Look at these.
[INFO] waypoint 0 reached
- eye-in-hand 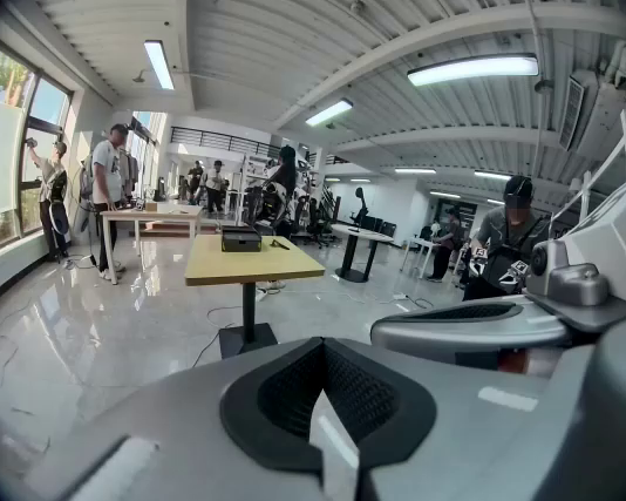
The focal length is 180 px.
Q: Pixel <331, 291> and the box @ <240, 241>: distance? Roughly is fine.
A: 7.9 metres.
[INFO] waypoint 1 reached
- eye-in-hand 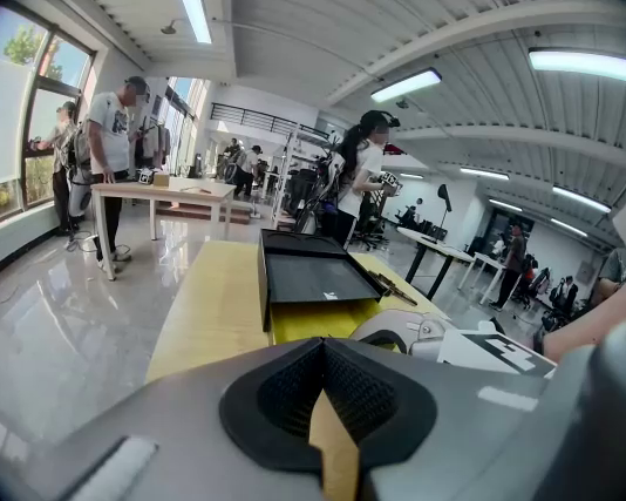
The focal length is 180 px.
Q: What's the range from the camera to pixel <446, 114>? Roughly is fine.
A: 10.0 metres.
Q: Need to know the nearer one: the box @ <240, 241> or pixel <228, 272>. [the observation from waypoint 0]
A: Pixel <228, 272>.
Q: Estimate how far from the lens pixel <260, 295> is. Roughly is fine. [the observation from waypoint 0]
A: 9.2 metres.
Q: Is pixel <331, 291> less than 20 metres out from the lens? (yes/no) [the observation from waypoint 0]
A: Yes.
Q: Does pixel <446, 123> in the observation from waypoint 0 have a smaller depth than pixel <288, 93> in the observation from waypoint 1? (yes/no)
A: Yes.
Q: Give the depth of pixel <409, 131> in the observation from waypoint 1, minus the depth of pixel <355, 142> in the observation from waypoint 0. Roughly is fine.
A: -3.9 metres.
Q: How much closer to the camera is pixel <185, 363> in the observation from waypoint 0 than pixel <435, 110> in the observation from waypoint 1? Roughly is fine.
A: 5.7 metres.
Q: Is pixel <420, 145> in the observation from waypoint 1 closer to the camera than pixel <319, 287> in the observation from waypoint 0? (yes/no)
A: No.
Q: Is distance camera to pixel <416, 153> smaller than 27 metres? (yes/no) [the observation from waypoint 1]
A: Yes.
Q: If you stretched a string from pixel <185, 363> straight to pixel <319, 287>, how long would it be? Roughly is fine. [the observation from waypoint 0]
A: 8.3 metres.
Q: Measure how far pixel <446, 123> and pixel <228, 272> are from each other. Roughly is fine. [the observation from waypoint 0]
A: 17.9 metres.
